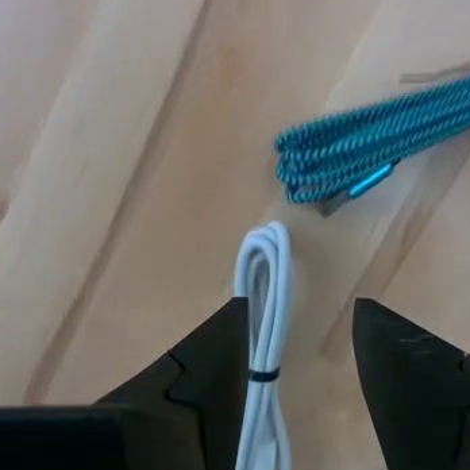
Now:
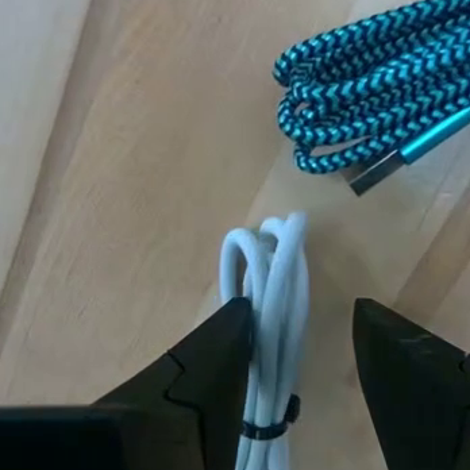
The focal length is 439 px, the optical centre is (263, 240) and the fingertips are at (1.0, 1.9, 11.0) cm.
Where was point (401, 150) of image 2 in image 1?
[349, 190]
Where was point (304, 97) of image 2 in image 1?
[291, 159]
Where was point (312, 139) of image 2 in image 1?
[296, 183]
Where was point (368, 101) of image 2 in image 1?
[329, 160]
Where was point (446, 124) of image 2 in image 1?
[375, 176]
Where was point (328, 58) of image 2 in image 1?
[306, 136]
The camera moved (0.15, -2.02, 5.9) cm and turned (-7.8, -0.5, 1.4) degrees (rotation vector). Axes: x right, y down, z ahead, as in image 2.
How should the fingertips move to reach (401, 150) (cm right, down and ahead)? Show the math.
Match in image 1: (349, 190)
Lens distortion: small
Without the rotation = (349, 190) rotated by (7.8, 0.5, -1.4) degrees = (353, 126)
Parallax in x = 353 - 401 = -48 px
Pixels from centre = 353 - 263 = 90 px
Depth = (focal length · move right - pixels from centre · move ahead) / parallax = (439 · 0.15 - 90 · 5.9) / (-48) = (65.85 - 531) / (-48) = -465.15 / (-48) = 9.7 cm
Right of the camera = (x - centre x) · depth / focal length = (401 - 263) · 9.7 / 439 = 3.0 cm
Down from the camera = (y - centre y) · depth / focal length = (150 - 240) · 9.7 / 439 = -2.0 cm
Offset = (right, down, depth) - fingertips = (3.0, -2.0, 9.7) - (1.0, 1.9, 11.0) = (2.0, -3.9, -1.3) cm
Between the fingers? no
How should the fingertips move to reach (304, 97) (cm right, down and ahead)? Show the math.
Match in image 1: (291, 159)
Lens distortion: small
Without the rotation = (291, 159) rotated by (7.8, 0.5, -1.4) degrees = (293, 94)
Parallax in x = 293 - 304 = -11 px
Pixels from centre = 293 - 263 = 30 px
Depth = (focal length · move right - pixels from centre · move ahead) / parallax = (439 · 0.15 - 30 · 5.9) / (-11) = (65.85 - 177) / (-11) = -111.15 / (-11) = 10.1 cm
Right of the camera = (x - centre x) · depth / focal length = (304 - 263) · 10.1 / 439 = 0.9 cm
Down from the camera = (y - centre y) · depth / focal length = (97 - 240) · 10.1 / 439 = -3.3 cm
Offset = (right, down, depth) - fingertips = (0.9, -3.3, 10.1) - (1.0, 1.9, 11.0) = (-0.1, -5.2, -0.9) cm
Between the fingers? no
